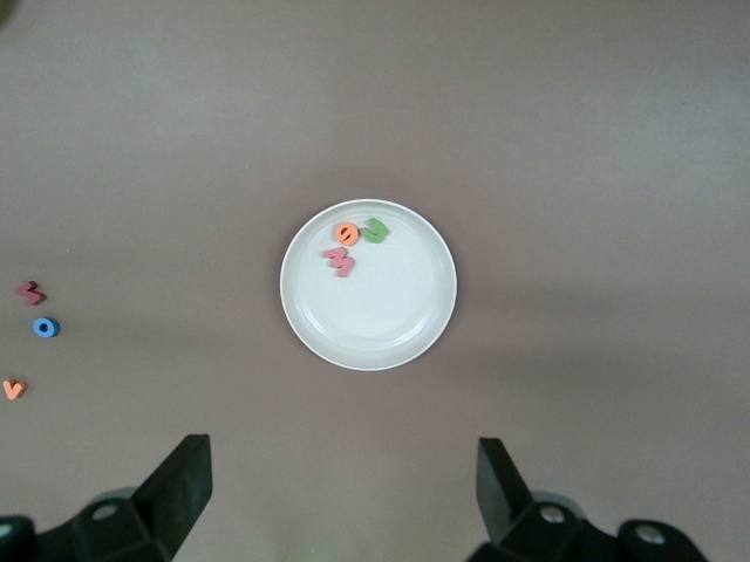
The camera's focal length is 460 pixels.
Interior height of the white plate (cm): 2 centimeters
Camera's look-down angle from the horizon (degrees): 77 deg
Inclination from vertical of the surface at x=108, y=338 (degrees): 90 deg
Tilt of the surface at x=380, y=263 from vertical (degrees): 88 deg
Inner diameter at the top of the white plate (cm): 19 centimeters
